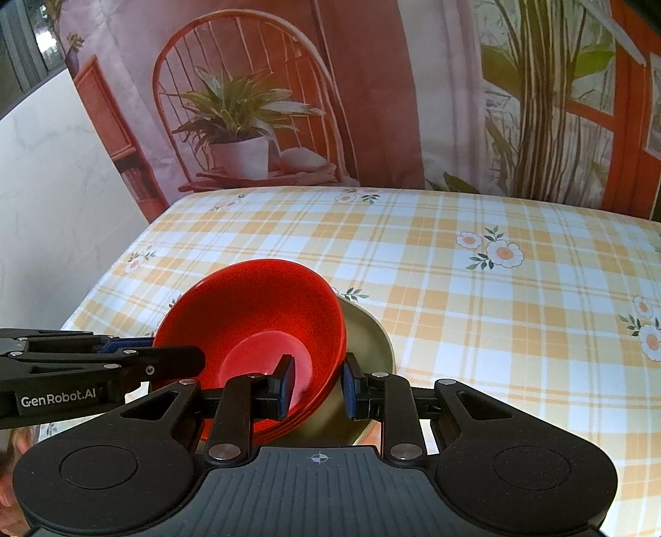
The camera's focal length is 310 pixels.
Distance of pixel (325,193) from the lens? Use centimeters.
44.1 centimeters
Where in the image can you see the table? Not visible? Then just say "none".
(496,289)
